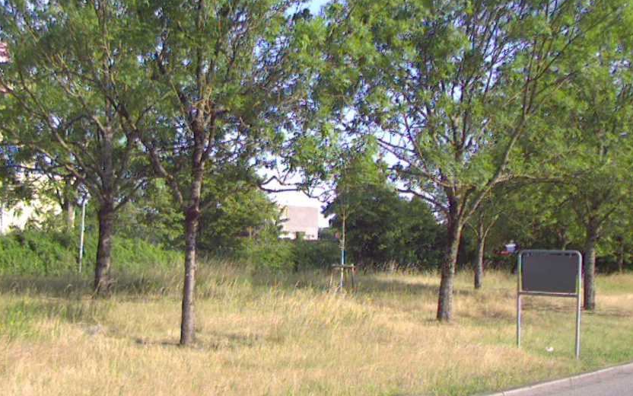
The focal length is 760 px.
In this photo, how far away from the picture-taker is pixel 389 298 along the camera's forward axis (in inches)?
910

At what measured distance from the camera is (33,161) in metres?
21.8

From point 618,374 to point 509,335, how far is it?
3.90m

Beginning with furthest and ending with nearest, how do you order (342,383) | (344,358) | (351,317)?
(351,317), (344,358), (342,383)

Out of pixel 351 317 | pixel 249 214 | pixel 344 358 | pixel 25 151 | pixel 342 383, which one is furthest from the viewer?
pixel 249 214

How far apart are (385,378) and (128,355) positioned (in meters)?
3.56

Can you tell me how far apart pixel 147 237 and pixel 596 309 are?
20848mm

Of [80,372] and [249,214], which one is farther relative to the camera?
[249,214]

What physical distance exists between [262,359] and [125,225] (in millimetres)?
26722

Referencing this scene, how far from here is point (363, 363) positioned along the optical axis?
10.6 metres

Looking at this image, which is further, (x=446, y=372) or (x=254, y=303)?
(x=254, y=303)

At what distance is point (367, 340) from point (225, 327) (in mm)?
3001

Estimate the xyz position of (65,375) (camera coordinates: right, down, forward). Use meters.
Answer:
(-2.96, 2.02, 8.49)

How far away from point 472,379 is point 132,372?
4.16 m

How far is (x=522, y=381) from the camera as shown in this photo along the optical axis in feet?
32.4

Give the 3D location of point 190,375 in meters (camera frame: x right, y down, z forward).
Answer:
(-1.45, 1.96, 8.51)

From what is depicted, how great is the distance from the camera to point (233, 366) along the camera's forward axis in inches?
372

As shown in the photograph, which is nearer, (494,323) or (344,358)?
(344,358)

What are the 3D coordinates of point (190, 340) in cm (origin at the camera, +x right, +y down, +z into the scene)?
(-215, 235, 1266)

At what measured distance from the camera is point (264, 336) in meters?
13.8

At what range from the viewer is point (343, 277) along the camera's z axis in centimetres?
2652

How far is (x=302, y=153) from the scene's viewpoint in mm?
12755

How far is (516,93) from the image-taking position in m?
20.8
